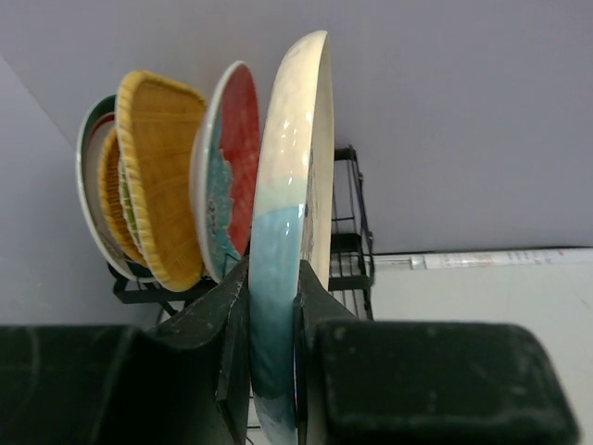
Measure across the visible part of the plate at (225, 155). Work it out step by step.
True size ≈ 18.5 cm
Edges: (211, 277), (236, 62)
Apparent size = sqrt((236 - 211)^2 + (277 - 62)^2) = 216 px
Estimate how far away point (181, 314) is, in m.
0.088
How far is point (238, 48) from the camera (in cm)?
37.8
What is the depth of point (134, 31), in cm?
36.5
